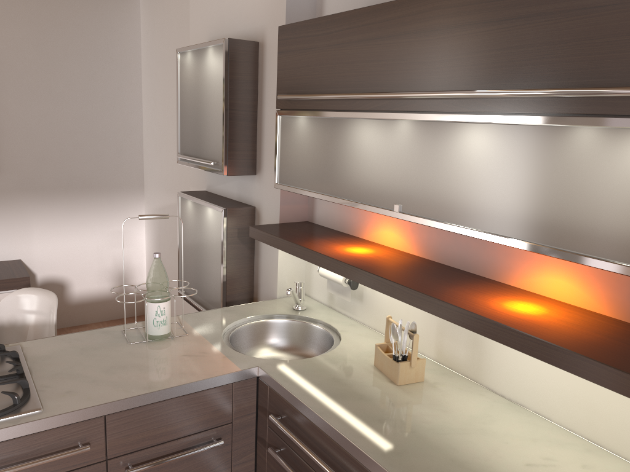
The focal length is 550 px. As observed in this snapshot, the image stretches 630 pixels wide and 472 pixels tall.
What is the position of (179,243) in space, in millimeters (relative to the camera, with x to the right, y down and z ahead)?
(-753, 39, 3041)

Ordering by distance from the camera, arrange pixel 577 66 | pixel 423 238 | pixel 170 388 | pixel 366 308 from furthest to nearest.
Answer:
pixel 366 308
pixel 423 238
pixel 170 388
pixel 577 66

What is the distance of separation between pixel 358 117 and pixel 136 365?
1069 millimetres

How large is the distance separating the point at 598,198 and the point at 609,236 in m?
0.08

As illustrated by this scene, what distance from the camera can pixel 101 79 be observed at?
4165 millimetres

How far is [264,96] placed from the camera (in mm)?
2451

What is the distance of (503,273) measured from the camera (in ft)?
5.40

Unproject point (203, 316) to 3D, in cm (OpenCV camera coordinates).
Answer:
(-46, 33, 224)

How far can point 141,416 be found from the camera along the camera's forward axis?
5.29 ft

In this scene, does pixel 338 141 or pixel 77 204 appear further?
pixel 77 204

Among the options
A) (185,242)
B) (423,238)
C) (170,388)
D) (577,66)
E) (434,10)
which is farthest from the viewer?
(185,242)

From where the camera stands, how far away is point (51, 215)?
4153 mm

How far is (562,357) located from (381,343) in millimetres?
749

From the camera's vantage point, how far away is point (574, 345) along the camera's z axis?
1192 mm

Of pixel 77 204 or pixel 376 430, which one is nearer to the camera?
pixel 376 430

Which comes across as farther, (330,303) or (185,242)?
(185,242)

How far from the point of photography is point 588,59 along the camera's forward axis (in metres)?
1.07

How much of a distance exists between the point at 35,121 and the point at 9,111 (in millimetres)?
173

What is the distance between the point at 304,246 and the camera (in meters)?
2.02

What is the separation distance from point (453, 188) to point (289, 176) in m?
0.79

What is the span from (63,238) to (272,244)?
270 cm

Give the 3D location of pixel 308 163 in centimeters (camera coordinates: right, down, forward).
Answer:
(-2, -25, 192)

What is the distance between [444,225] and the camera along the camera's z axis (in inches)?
55.5
